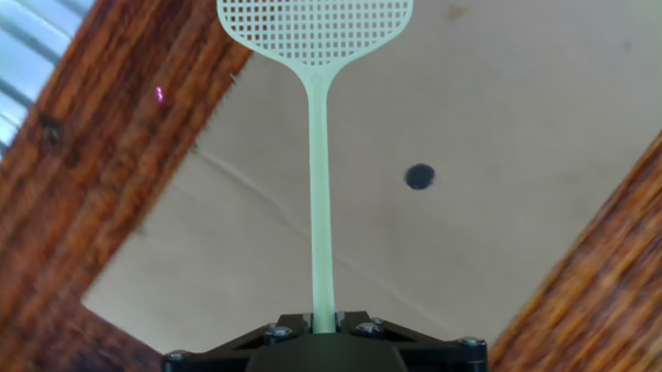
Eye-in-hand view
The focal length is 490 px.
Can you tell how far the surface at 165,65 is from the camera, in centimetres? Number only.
36

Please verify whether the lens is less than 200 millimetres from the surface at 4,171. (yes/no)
No

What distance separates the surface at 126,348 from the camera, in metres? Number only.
0.39

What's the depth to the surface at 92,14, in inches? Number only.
14

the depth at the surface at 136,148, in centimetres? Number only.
37

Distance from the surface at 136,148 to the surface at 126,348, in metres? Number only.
0.16

